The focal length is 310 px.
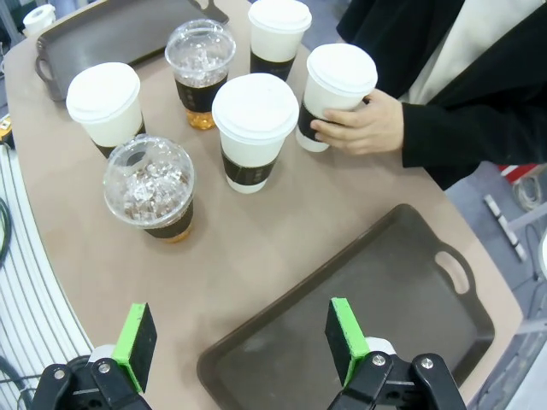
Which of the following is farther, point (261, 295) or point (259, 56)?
point (259, 56)

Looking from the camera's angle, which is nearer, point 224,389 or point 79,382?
point 79,382

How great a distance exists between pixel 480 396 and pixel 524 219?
3.711ft

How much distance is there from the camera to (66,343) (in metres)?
0.445

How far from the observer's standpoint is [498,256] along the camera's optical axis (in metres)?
1.563

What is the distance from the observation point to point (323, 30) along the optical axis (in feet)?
6.313

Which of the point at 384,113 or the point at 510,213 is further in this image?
the point at 510,213

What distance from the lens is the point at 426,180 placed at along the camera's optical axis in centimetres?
49.9

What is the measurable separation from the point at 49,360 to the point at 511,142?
877 millimetres

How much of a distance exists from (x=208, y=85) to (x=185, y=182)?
164 millimetres

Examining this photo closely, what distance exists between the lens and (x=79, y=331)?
460 mm

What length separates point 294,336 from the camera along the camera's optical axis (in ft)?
1.242

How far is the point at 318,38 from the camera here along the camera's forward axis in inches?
73.97

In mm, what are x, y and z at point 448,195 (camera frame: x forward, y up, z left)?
(1659, 105, -1048)

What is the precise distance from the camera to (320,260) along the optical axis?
1.390 feet

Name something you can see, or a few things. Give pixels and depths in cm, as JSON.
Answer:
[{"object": "table", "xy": [60, 213], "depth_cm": 38.9}, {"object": "brown tray", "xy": [402, 290], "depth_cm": 42.0}]

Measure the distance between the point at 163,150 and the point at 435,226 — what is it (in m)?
0.429

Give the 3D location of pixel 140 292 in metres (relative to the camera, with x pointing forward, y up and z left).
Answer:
(0.373, -0.105, 0.175)
